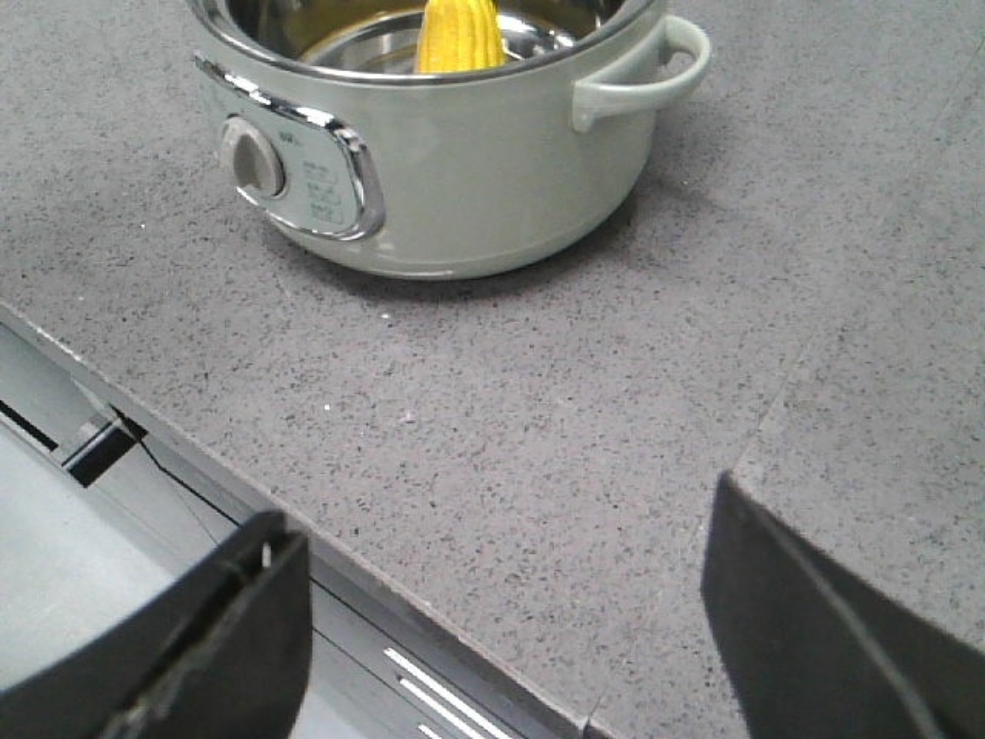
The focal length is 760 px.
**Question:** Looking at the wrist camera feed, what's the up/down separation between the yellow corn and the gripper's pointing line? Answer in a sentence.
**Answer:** Seen from the wrist camera, the yellow corn sits off the gripper axis vertically, at 84 mm up.

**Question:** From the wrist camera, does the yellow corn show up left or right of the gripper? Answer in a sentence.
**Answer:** Relative to my fingers, the yellow corn is on my left.

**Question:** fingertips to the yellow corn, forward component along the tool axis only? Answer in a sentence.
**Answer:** Along the gripper's pointing direction, the yellow corn lies ahead of the fingertips by 339 mm.

